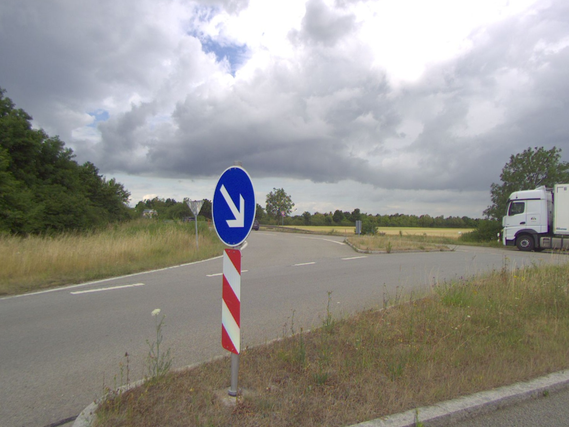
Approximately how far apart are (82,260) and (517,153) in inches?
1453

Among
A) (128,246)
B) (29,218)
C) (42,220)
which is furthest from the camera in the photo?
(42,220)

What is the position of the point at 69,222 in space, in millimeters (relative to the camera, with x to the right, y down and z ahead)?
(-14307, 572, 24594)

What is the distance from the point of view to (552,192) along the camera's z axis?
23579 millimetres

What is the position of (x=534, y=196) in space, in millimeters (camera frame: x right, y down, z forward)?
(15486, -1024, 24263)

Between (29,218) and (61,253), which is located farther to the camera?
(29,218)

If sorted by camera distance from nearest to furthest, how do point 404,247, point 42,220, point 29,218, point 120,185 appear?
point 404,247 < point 29,218 < point 42,220 < point 120,185

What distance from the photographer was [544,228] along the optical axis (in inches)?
933

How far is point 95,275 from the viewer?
31.4 feet

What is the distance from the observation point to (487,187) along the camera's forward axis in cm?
3779

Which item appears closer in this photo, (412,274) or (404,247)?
(412,274)

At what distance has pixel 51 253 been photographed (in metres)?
11.7

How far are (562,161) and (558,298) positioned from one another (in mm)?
34880

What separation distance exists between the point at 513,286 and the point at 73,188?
28156 millimetres

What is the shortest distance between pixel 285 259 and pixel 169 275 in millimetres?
4555

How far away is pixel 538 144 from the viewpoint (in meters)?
35.3

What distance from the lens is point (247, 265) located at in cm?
1121

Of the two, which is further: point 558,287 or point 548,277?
point 548,277

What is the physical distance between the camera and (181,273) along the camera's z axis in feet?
31.5

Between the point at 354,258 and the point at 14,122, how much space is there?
21958 mm

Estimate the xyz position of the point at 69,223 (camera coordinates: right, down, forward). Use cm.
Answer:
(-1430, 66, 2460)

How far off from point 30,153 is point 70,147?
3.32 meters

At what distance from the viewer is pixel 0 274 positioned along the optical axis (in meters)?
9.49
